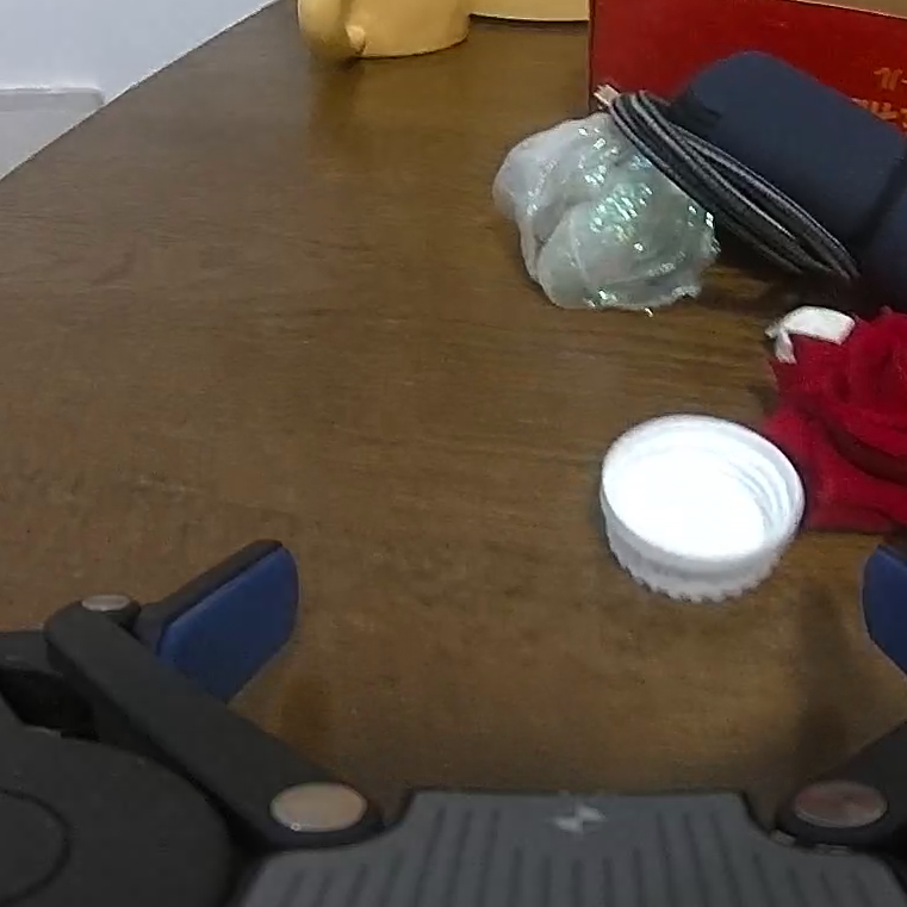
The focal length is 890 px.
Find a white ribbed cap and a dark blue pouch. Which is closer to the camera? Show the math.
White ribbed cap: at (699, 505), depth ≈ 17.4 cm
Dark blue pouch: at (887, 202), depth ≈ 24.0 cm
Depths: 17.4 < 24.0
Answer: white ribbed cap
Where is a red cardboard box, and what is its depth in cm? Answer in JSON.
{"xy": [827, 47], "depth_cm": 33.1}
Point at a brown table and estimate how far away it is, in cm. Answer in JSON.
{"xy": [172, 297], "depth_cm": 25.8}
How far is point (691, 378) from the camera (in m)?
0.237
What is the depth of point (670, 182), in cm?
24.9
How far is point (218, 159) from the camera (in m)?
0.347
